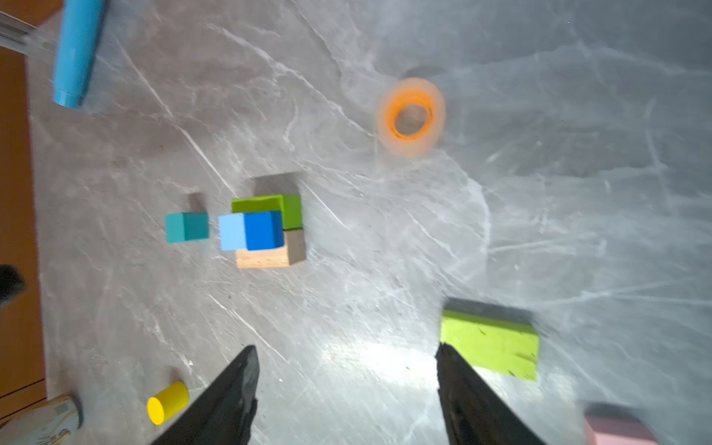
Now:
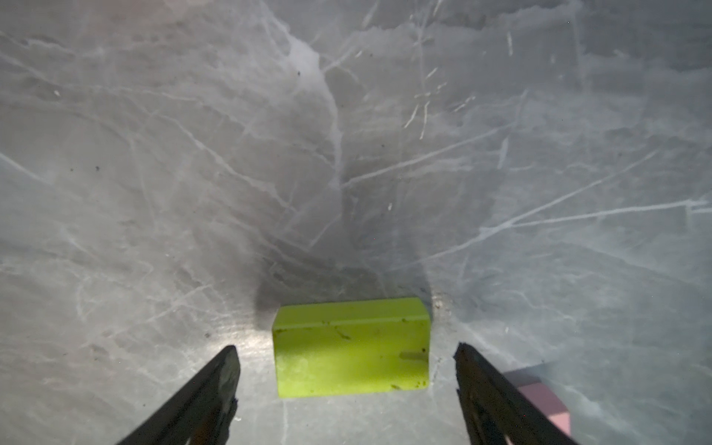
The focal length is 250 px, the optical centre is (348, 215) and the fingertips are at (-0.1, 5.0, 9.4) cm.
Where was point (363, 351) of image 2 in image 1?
[493, 344]
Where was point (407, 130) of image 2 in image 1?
[531, 226]
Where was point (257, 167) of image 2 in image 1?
[441, 235]
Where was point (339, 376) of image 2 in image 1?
[477, 354]
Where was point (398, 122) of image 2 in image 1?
[525, 222]
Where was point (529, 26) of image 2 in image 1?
[623, 177]
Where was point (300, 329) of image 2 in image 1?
[457, 321]
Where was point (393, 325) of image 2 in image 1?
[513, 334]
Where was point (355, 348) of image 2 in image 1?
[488, 341]
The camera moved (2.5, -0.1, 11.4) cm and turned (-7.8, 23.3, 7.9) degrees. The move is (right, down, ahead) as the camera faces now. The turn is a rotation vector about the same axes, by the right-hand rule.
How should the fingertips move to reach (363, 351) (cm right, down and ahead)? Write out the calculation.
Match in image 1: (493, 344)
Lens distortion: small, but non-square pixels can throw off triangulation
Estimated depth ≈ 9.6 cm
Right of the camera ≈ 0.6 cm
Down from the camera ≈ 4.9 cm
From the fingertips = (right, down, depth) - fingertips = (0.6, 4.9, 9.6) - (-0.1, 5.0, 9.4) = (0.7, -0.1, 0.2) cm
Between the fingers? yes
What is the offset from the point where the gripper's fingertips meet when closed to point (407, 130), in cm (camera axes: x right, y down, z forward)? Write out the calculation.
Match in image 1: (531, 226)
Lens distortion: small, but non-square pixels can throw off triangulation
Estimated depth ≈ 9.7 cm
Right of the camera ≈ 2.3 cm
Down from the camera ≈ -3.1 cm
From the fingertips = (right, down, depth) - fingertips = (2.3, -3.1, 9.7) - (-0.1, 5.0, 9.4) = (2.4, -8.1, 0.3) cm
Between the fingers? no
